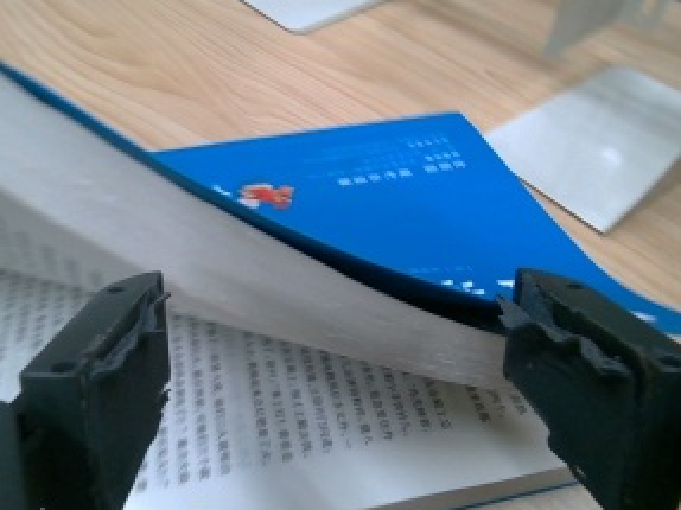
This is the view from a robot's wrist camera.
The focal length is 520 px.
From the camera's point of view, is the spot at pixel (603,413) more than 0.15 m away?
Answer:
No
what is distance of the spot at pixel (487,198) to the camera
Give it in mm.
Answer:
Close to 216 mm.
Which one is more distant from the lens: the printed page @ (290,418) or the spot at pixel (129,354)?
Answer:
Probably the printed page @ (290,418).
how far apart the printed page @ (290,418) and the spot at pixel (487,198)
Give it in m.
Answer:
I get 0.117 m.
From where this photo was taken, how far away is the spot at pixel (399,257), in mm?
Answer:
194 mm or so.
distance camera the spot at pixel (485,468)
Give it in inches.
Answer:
I'd estimate 7.1 in.
